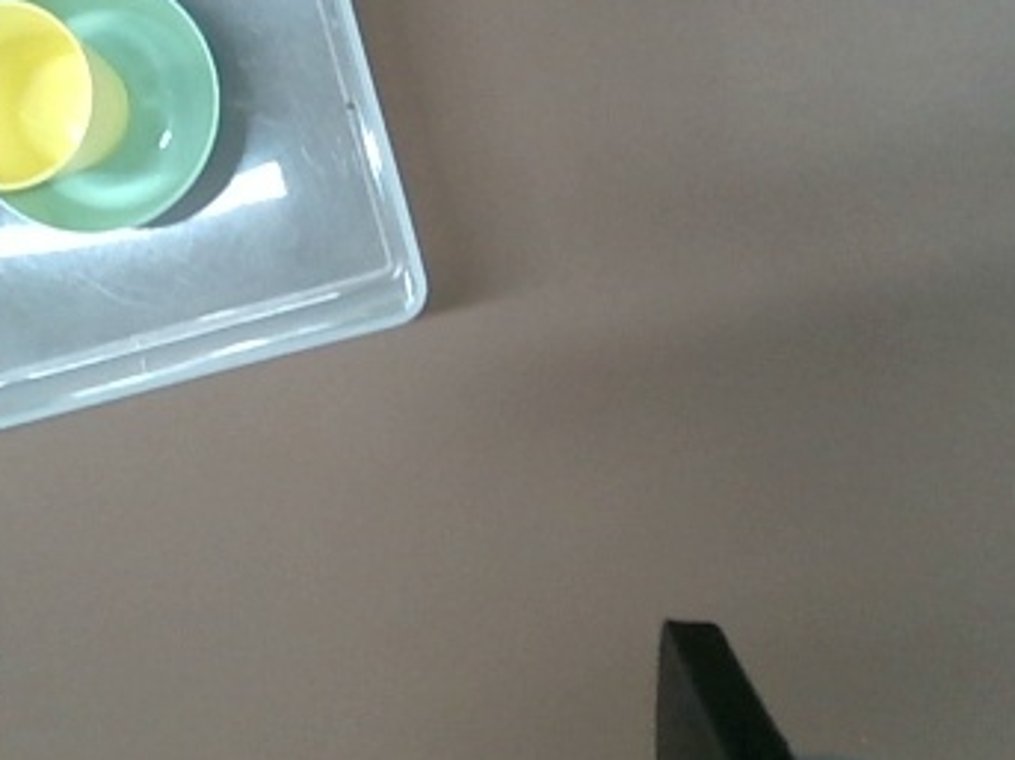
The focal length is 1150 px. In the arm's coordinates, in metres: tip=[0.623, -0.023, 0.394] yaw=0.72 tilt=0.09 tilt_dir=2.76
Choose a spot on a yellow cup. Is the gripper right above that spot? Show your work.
Yellow cup: pixel (19, 104)
Spot straight below the gripper: (409, 381)
Offset right in the image ≈ -0.183 m
Offset up in the image ≈ 0.135 m
Image right, in the arm's axes = (cos(yaw), sin(yaw)) = (cos(0.72), sin(0.72)) = (0.752, 0.659)
Image up, in the arm's axes = (-sin(yaw), cos(yaw)) = (-0.659, 0.752)
Move = offset right · image right + offset up · image up = -0.183 · (0.752, 0.659) + 0.135 · (-0.659, 0.752) = (-0.227, -0.019) m
Target = tip + move = (0.623, -0.023) + (-0.227, -0.019) = (0.396, -0.042) m
Length of the move = √((-0.227)² + (-0.019)²) = 0.228 m
Lined up (within 0.02 m)? 0.228 ≥ 0.02, so no
